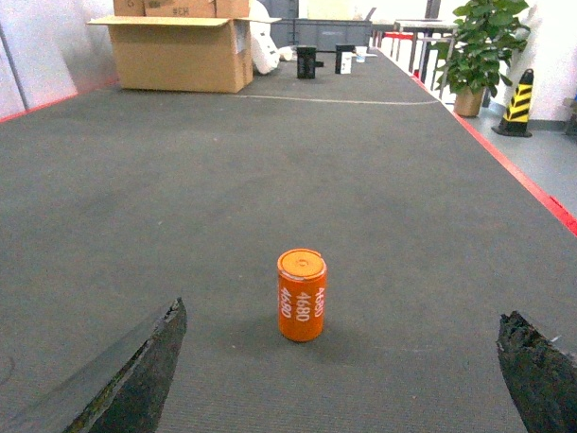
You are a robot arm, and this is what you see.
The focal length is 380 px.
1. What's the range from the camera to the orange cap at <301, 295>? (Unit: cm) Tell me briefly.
Roughly 33.6 centimetres.
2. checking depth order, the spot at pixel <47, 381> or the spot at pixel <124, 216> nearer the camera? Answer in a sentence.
The spot at pixel <47, 381> is closest.
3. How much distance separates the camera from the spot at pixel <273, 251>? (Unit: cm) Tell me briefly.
Maybe 50.4 centimetres.
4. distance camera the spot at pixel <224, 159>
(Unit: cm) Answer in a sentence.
It's roughly 81.1 centimetres from the lens.
